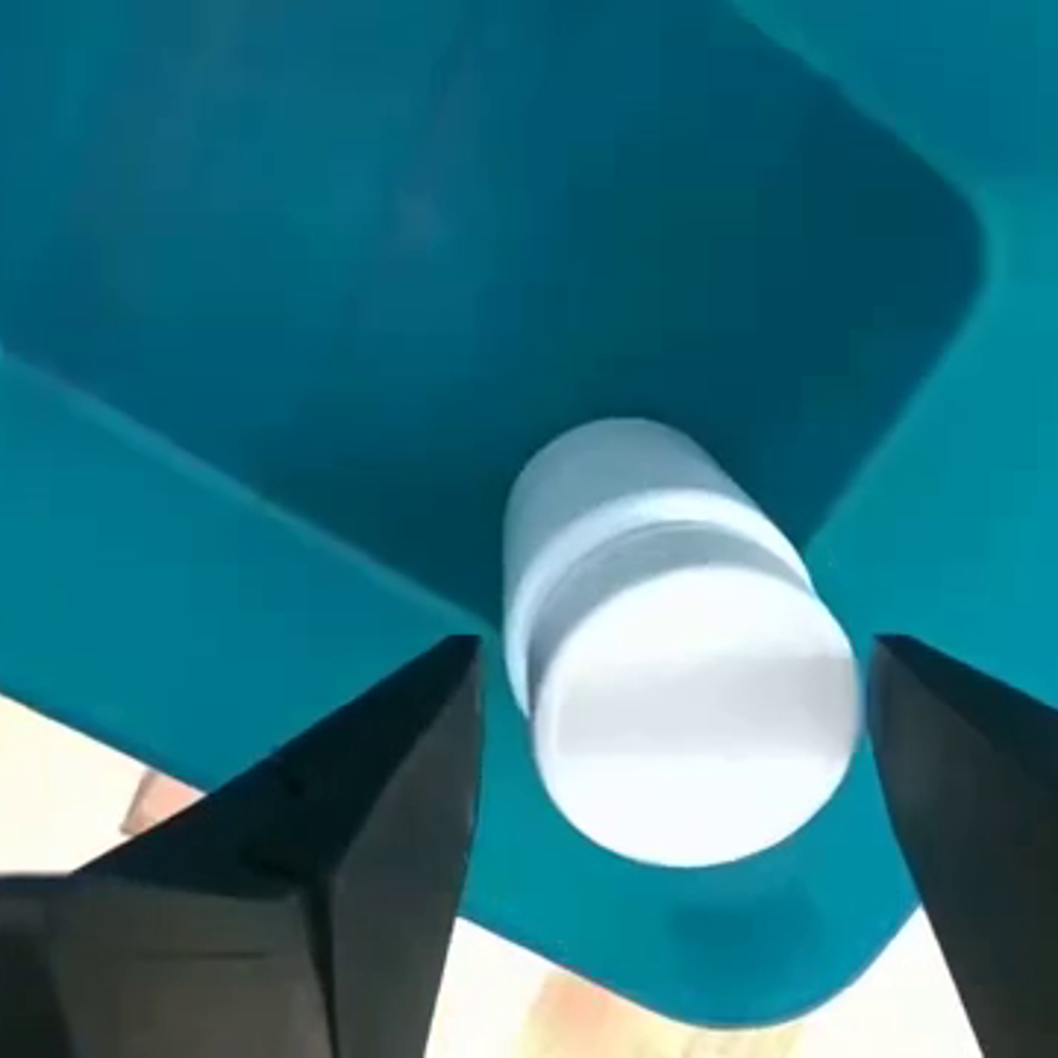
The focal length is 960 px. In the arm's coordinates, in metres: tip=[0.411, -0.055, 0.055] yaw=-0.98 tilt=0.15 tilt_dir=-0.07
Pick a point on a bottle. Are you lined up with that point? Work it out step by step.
Bottle: pixel (674, 653)
Going straight down, the gripper lands at: (699, 688)
Offset right in the image ≈ -0.005 m
Offset up in the image ≈ 0.008 m
Image right, in the arm's axes = (cos(yaw), sin(yaw)) = (cos(-0.98), sin(-0.98)) = (0.557, -0.830)
Image up, in the arm's axes = (-sin(yaw), cos(yaw)) = (0.830, 0.557)
Move = offset right * image right + offset up * image up = -0.005 * (0.557, -0.830) + 0.008 * (0.830, 0.557) = (0.004, 0.009) m
Goal = tip + move = (0.411, -0.055) + (0.004, 0.009) = (0.415, -0.046) m
Distance to move = sqrt(0.004^2 + 0.009^2) = 0.010 m
Lined up (within 0.02 m)? 0.010 < 0.02, so yes
